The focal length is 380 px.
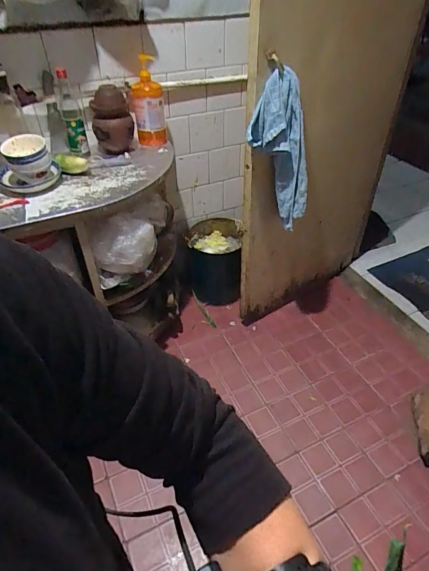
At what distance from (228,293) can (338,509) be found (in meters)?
0.906

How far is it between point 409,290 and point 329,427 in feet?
2.778

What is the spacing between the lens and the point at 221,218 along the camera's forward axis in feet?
5.857

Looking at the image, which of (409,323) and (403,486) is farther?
(409,323)

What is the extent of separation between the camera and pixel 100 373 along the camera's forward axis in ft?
0.758

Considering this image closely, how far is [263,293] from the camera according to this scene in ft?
5.415

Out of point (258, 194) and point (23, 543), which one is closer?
point (23, 543)

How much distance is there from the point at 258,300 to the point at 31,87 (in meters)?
1.123

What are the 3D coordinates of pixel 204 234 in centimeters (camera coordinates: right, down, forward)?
(-4.9, -24.0, 179.7)

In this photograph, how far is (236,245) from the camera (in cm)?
173.6

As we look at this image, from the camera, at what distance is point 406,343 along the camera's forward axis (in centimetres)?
160.7

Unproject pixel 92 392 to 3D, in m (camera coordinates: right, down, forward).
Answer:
(-0.071, 0.062, 0.222)

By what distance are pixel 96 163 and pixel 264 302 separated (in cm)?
88.0

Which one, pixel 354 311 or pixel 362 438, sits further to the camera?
pixel 354 311

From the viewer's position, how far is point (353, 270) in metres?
1.888

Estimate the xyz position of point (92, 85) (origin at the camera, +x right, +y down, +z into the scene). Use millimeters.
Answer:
(-398, -653, 1243)

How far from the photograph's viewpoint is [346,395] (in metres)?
1.429

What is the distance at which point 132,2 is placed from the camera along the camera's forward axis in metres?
1.181

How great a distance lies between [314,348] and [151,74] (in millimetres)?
1221

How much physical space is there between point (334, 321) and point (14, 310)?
1.655 m

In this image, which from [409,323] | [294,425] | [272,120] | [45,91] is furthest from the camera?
[409,323]

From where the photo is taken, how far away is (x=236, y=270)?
5.258 ft

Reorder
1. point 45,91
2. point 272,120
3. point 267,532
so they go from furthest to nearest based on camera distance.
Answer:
1. point 45,91
2. point 272,120
3. point 267,532
